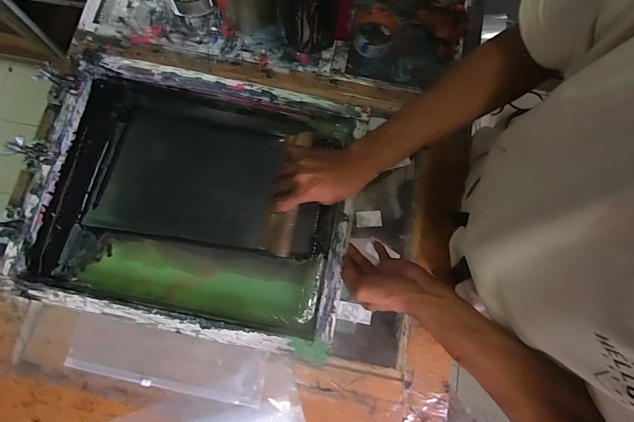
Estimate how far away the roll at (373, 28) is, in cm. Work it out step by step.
Opposite edges: (376, 4), (376, 58)
True size ≈ 10.2 cm
Size in the image = 58 − 4 = 54 px
Focal length ≈ 320 px
Distance from the camera = focal length × true size ÷ size in the image = 320 × 10.2 ÷ 54 = 60.4 cm
